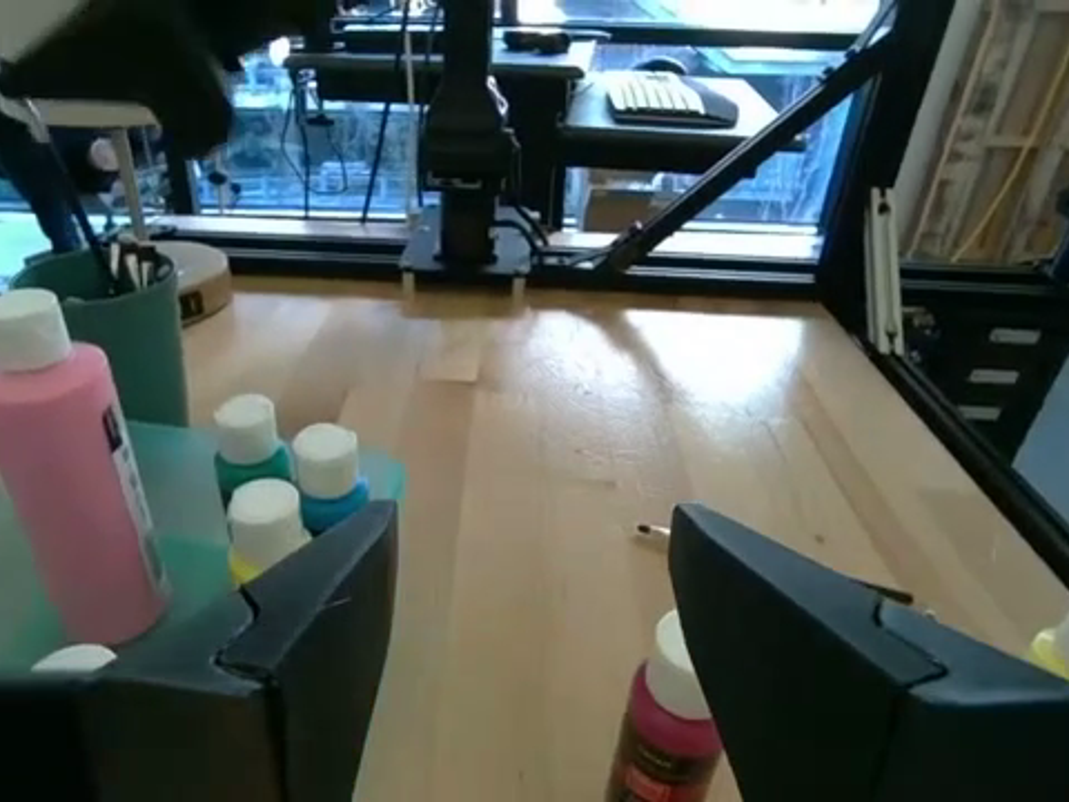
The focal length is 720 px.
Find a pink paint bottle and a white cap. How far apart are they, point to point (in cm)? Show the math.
Pink paint bottle: at (669, 745), depth ≈ 22.7 cm
White cap: at (21, 315), depth ≈ 25.8 cm
Offset in the image plane ≈ 26.5 cm
Depth offset = 25.8 - 22.7 = 3.1 cm
Straight-line distance = √(offset in the image plane² + depth offset²) = √(26.5² + 3.1²) = 26.7 cm
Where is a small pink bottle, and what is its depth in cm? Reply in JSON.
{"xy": [41, 388], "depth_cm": 26.5}
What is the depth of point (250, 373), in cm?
55.6
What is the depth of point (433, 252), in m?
0.720
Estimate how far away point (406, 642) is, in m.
0.342
